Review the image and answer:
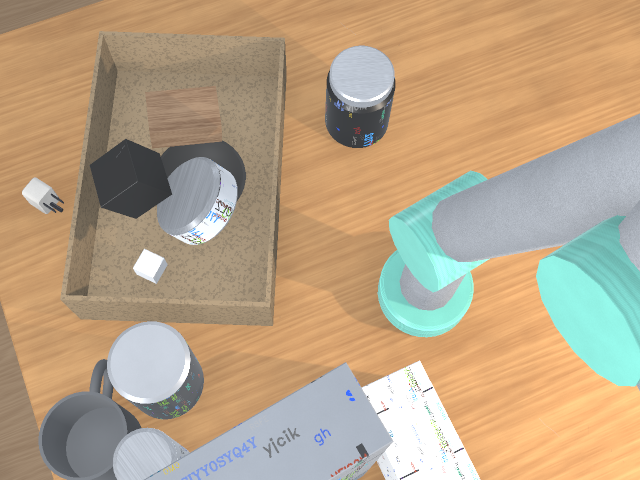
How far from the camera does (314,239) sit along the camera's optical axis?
0.887 m

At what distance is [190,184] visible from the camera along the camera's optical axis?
0.815 m

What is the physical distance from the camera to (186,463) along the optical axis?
1.665ft

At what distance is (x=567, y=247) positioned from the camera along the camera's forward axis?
1.281ft

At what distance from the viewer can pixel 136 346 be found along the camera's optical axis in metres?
0.732

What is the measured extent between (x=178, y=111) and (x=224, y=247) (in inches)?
5.96

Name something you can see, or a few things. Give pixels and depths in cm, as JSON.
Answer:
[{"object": "can", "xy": [155, 370], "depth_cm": 72.5}, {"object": "block", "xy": [150, 266], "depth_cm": 84.6}]

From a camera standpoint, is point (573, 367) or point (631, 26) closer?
point (573, 367)

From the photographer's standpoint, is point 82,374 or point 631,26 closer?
point 82,374

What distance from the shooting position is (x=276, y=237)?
0.857 meters

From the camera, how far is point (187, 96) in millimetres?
872

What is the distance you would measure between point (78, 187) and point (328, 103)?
271mm

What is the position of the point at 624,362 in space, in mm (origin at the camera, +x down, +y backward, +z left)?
(57, -381, -141)

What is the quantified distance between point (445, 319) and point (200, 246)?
270 mm

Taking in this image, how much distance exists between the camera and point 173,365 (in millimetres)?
727

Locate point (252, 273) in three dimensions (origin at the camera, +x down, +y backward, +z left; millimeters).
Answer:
(35, -869, 71)

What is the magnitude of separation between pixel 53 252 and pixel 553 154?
1.939 feet

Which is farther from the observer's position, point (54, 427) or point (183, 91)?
point (183, 91)
